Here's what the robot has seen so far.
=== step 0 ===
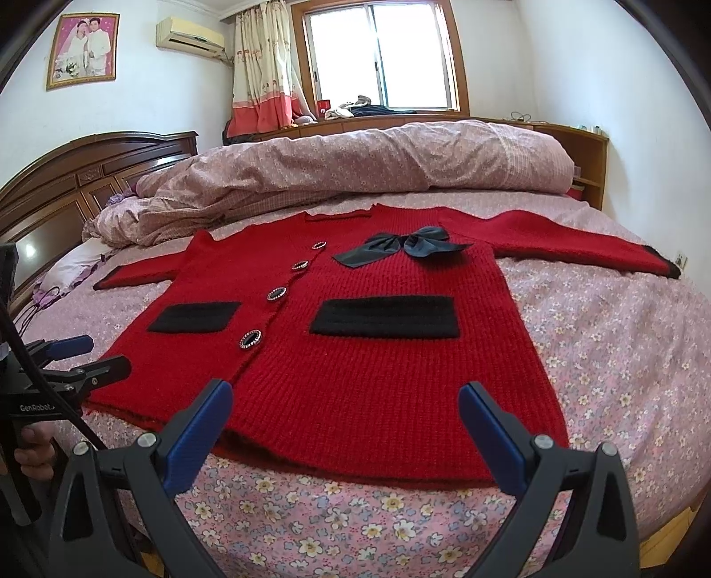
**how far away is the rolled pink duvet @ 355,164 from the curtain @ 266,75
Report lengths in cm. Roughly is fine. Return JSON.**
{"value_cm": 239}

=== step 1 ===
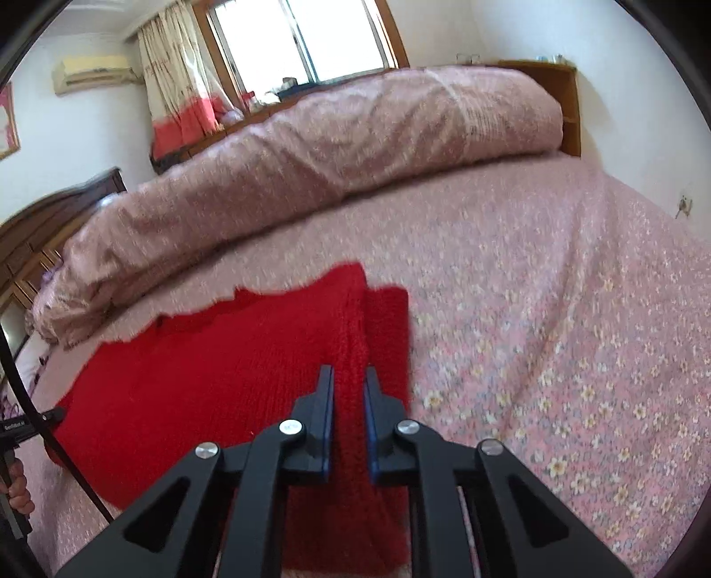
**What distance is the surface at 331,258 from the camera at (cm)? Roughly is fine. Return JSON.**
{"value_cm": 29}

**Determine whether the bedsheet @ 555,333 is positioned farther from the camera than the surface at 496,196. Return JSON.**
{"value": false}

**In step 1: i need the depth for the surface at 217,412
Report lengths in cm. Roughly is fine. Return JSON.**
{"value_cm": 15}

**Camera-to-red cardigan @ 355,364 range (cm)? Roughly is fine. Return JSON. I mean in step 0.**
{"value_cm": 19}

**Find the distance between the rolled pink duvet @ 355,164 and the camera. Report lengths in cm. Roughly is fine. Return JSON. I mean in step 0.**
{"value_cm": 56}

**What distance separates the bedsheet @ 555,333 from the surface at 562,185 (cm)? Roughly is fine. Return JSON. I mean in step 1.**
{"value_cm": 27}

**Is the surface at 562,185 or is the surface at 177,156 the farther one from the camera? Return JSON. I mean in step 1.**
{"value": "surface at 177,156"}

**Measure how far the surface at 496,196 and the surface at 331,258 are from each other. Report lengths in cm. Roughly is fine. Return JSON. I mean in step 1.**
{"value_cm": 22}

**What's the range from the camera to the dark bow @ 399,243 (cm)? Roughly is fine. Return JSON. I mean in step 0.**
{"value_cm": 34}

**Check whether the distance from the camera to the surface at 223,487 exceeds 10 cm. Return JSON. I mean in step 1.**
{"value": false}

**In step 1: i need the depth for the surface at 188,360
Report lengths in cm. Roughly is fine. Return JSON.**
{"value_cm": 20}

